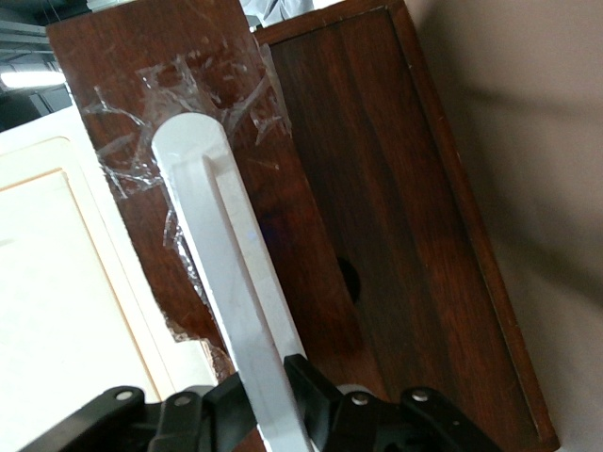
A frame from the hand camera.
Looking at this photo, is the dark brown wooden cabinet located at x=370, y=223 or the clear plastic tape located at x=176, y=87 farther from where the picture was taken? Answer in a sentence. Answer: Of the dark brown wooden cabinet located at x=370, y=223 and the clear plastic tape located at x=176, y=87, the one farther from the camera is the dark brown wooden cabinet.
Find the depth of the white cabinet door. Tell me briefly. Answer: The depth of the white cabinet door is 0.242 m.
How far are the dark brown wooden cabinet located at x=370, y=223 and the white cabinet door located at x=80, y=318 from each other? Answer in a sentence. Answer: The Euclidean distance from the dark brown wooden cabinet located at x=370, y=223 to the white cabinet door located at x=80, y=318 measures 0.205 m.
